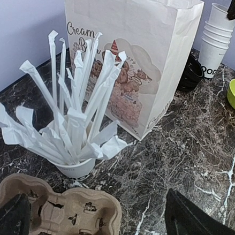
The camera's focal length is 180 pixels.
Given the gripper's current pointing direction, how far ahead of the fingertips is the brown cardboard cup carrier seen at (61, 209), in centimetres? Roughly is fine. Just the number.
11

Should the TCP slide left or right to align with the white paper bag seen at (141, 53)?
right

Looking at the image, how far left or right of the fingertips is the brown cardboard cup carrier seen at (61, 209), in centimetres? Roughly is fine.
left: 5

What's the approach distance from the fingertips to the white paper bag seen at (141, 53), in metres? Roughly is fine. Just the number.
0.19

